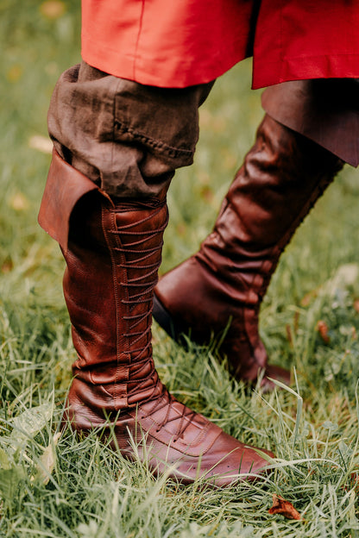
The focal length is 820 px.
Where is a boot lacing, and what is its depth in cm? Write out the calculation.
Location: (136, 320)
Endpoints: (135, 222), (173, 441)
Apparent size = √((173 − 135)² + (441 − 222)²) = 222 px
Actual size ≈ 27.5 cm
Distance from the camera = focal length × actual size ÷ apparent size = 820 × 27.5 ÷ 222 = 101.6 cm
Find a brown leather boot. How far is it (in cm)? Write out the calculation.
Location: (124, 334)
Endpoints: (54, 153), (186, 482)
Apparent size = √((186 − 54)² + (482 − 153)²) = 354 px
Actual size ≈ 44.2 cm
Distance from the camera = focal length × actual size ÷ apparent size = 820 × 44.2 ÷ 354 = 102.4 cm
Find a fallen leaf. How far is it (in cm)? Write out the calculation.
Location: (48, 459)
Endpoints: (43, 482), (58, 432)
Apparent size = √((58 − 43)² + (482 − 432)²) = 52 px
Actual size ≈ 6.0 cm
Distance from the camera = focal length × actual size ÷ apparent size = 820 × 6.0 ÷ 52 = 94.6 cm
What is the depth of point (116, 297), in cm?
99.8
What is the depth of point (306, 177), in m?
1.166
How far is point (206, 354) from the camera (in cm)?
127.2
